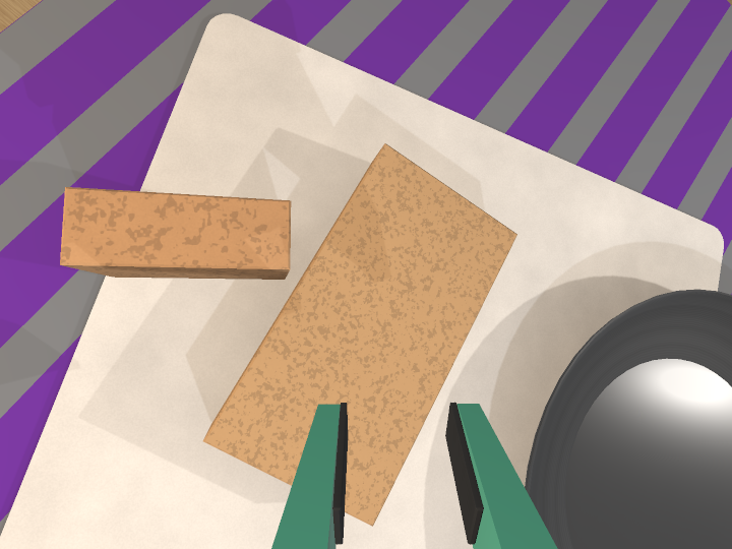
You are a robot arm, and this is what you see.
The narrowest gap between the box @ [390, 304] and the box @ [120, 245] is 0.6 centimetres.
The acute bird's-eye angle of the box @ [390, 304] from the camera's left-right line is 60°.
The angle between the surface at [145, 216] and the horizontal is 0°.
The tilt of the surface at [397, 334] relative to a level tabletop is 0°.
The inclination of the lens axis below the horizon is 75°.
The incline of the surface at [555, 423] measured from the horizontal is 23°.
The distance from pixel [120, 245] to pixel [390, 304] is 10.4 centimetres.
